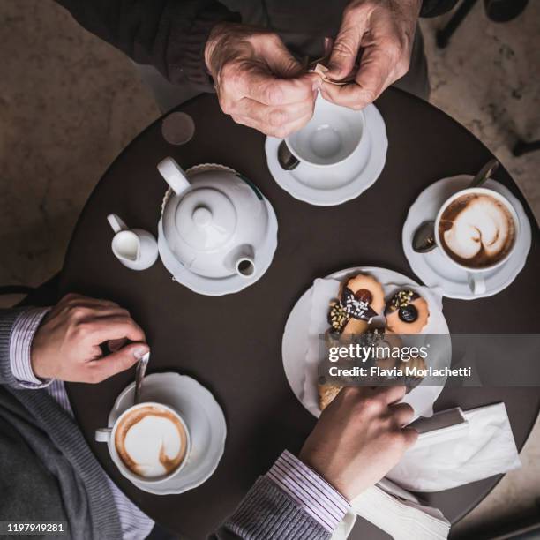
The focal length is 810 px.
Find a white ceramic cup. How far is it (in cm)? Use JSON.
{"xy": [472, 272], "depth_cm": 94.2}
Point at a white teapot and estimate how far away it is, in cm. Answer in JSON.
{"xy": [213, 221], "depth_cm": 87.5}
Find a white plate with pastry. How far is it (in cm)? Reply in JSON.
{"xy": [382, 302], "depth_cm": 98.1}
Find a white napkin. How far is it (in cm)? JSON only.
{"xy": [461, 454], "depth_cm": 96.1}
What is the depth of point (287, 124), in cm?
91.3
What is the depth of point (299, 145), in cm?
98.9
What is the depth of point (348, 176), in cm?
100.5
